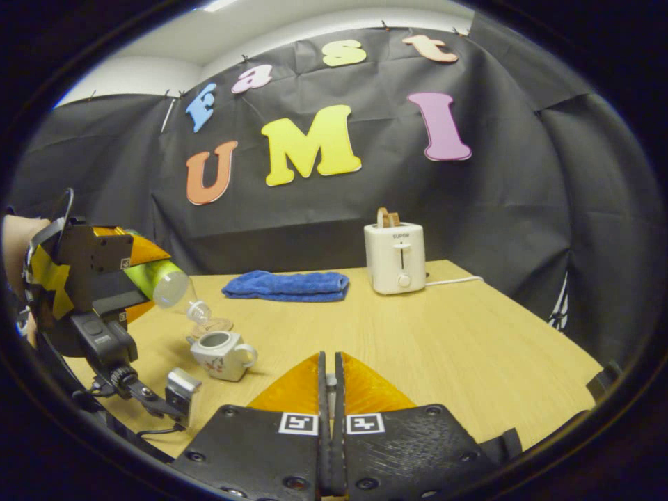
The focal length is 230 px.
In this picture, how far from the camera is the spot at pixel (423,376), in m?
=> 0.203 metres
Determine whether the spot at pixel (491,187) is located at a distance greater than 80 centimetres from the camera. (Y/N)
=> N
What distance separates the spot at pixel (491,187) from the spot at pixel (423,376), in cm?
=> 67.7 centimetres
